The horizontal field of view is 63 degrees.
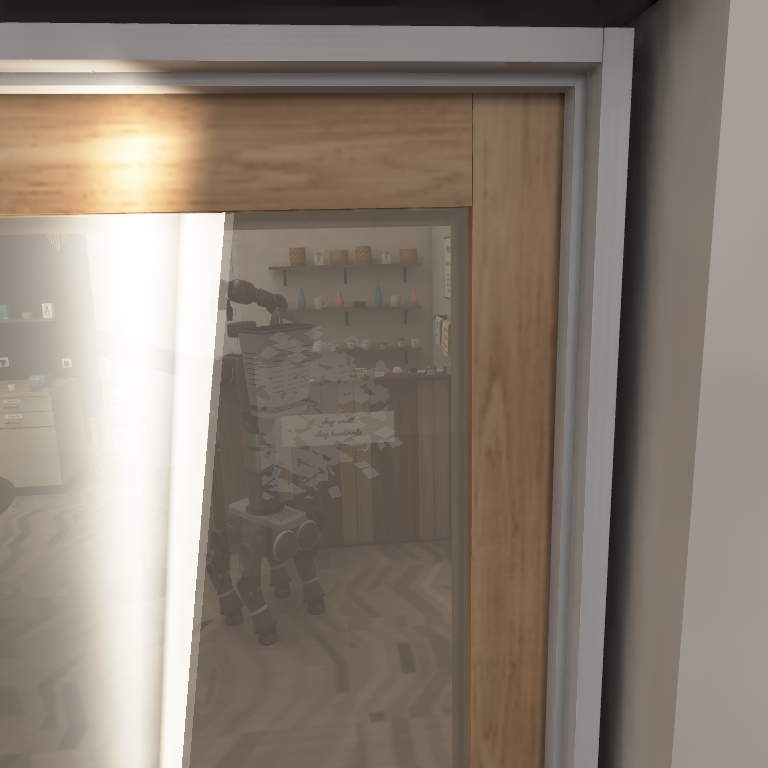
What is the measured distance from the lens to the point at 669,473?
1.980 feet

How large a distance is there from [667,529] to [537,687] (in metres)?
0.304

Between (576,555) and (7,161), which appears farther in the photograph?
(576,555)

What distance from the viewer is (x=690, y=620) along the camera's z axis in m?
0.593

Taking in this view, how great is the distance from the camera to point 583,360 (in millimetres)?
655

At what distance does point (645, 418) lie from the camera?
0.645 m

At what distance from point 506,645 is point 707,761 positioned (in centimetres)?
23.1

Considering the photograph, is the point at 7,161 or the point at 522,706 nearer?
the point at 7,161

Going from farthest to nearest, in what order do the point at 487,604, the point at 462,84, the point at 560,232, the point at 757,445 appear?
the point at 487,604
the point at 560,232
the point at 462,84
the point at 757,445

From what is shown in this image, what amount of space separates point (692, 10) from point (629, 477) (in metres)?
0.448

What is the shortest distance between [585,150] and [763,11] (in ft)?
0.581

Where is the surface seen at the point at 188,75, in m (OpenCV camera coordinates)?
(-0.182, -0.287, 0.582)

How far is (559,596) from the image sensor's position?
72.6cm

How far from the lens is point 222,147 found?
62.5 cm

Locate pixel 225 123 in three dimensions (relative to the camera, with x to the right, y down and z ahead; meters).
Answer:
(-0.157, -0.259, 0.621)

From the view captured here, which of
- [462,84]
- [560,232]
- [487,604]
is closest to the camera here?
[462,84]

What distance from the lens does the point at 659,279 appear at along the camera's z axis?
60.6 cm

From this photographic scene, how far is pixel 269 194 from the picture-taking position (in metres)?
0.638

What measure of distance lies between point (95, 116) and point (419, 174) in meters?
0.323

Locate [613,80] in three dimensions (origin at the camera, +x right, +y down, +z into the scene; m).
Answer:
(0.215, -0.285, 0.586)

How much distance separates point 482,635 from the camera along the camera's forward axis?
2.494ft

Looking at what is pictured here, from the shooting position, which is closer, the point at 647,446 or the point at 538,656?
the point at 647,446

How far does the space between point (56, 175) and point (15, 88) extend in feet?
0.261
